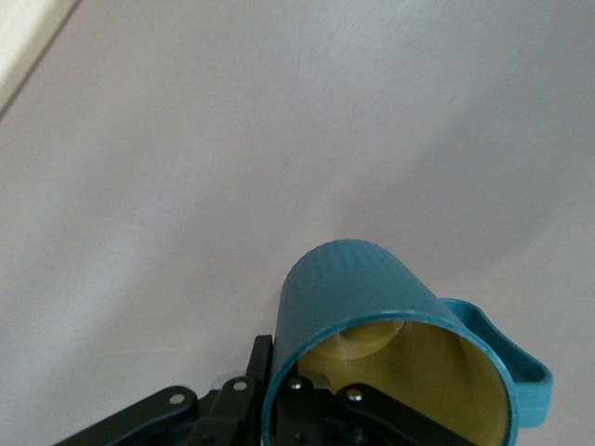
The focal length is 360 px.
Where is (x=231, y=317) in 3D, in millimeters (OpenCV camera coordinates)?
(-54, 74, 285)

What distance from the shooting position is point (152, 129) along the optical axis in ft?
0.85

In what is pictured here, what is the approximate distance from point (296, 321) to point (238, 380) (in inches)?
1.06

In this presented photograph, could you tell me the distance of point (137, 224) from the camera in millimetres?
275

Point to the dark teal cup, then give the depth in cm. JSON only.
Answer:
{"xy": [372, 297], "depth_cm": 12.0}

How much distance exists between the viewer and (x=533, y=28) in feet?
0.76

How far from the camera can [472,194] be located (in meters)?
0.26

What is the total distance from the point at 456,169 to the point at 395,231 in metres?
0.06

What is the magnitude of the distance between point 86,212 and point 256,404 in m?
0.23

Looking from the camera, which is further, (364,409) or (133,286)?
(133,286)

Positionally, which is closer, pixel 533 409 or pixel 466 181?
pixel 533 409

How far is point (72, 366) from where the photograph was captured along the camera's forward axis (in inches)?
11.91

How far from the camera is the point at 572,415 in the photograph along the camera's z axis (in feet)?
0.93

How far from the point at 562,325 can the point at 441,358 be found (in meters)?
0.17

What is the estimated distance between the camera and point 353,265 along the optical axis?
0.515ft

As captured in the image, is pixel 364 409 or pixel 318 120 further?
pixel 318 120

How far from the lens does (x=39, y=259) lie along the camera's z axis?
28.5 centimetres

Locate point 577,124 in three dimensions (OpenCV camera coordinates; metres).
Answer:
(0.189, -0.068, 0.242)
